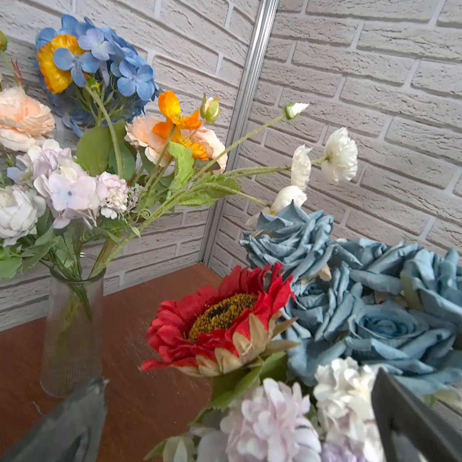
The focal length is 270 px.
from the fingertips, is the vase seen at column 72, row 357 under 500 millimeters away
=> yes
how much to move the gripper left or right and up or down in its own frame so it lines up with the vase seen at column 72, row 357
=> 248 millimeters left, then 250 millimeters down
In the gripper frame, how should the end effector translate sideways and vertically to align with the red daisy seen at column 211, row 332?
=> 14 millimeters left, then 23 millimeters down
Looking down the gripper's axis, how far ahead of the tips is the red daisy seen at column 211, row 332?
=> 47 millimeters
